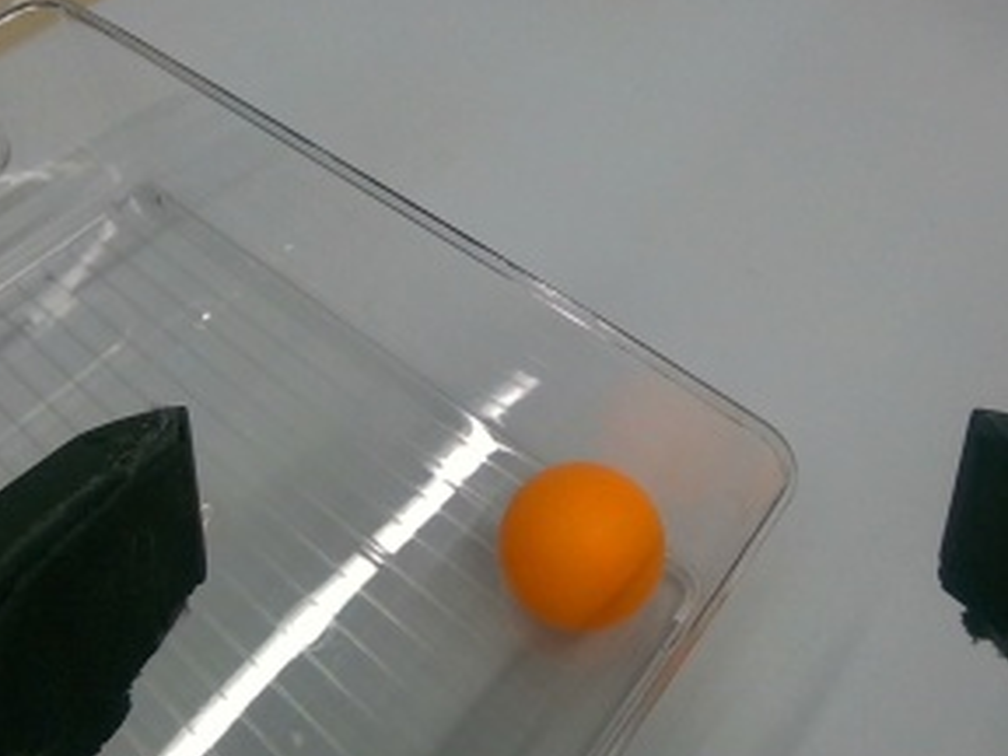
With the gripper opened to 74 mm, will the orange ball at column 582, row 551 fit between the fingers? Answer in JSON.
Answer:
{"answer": true}
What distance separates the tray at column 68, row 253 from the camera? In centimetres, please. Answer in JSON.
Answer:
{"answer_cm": 28.0}
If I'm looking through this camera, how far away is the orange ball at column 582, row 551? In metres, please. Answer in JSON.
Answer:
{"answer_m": 0.175}
